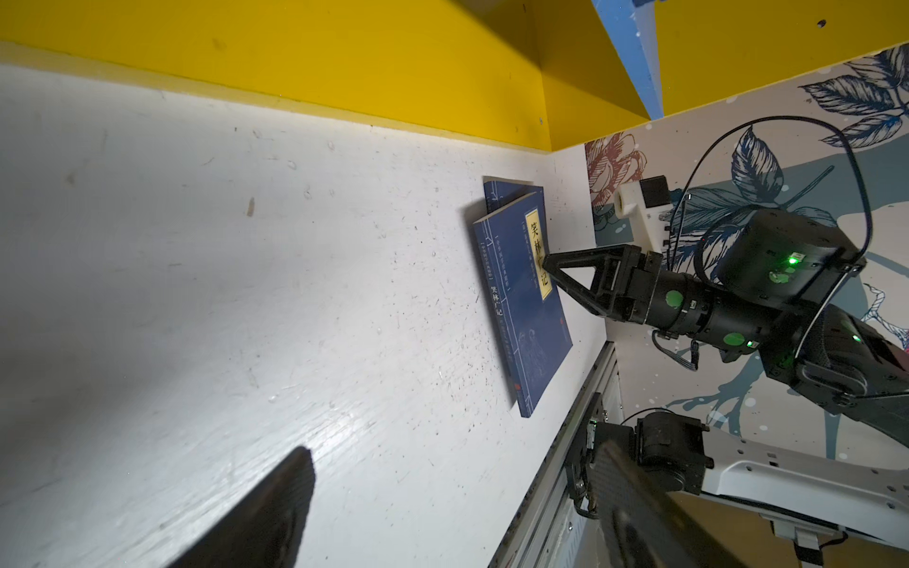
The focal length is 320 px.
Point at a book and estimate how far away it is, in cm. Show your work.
Location: (535, 336)
Opposite edges: (506, 204), (543, 392)
Size in the image = sqrt((543 - 506)^2 + (392 - 204)^2) = 192 px
True size ≈ 19.1 cm
Distance from the camera = focal length * true size / size in the image = 320 * 19.1 / 192 = 31.8 cm
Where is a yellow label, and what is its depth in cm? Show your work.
Location: (531, 217)
Opposite edges: (530, 211), (547, 296)
Size in the image = sqrt((547 - 530)^2 + (296 - 211)^2) = 87 px
True size ≈ 9.2 cm
Distance from the camera = focal length * true size / size in the image = 320 * 9.2 / 87 = 33.8 cm
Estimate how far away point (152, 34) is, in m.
0.109
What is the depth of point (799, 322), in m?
0.273
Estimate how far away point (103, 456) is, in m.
0.101
